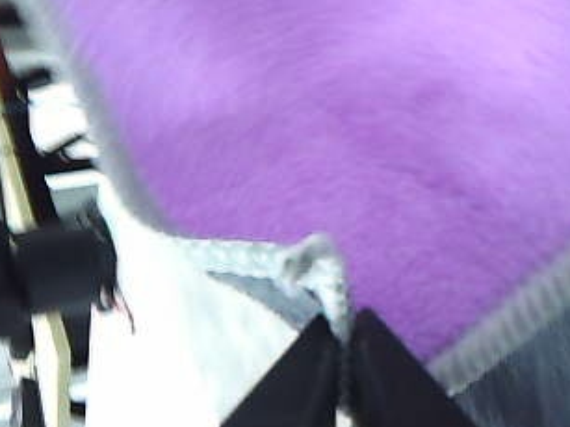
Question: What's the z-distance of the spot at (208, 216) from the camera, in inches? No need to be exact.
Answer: 7 in

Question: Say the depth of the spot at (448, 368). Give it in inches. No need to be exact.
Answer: 5 in

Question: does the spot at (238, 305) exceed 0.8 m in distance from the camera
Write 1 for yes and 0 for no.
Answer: 0

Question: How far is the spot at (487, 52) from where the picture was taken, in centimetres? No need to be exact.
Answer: 15 cm

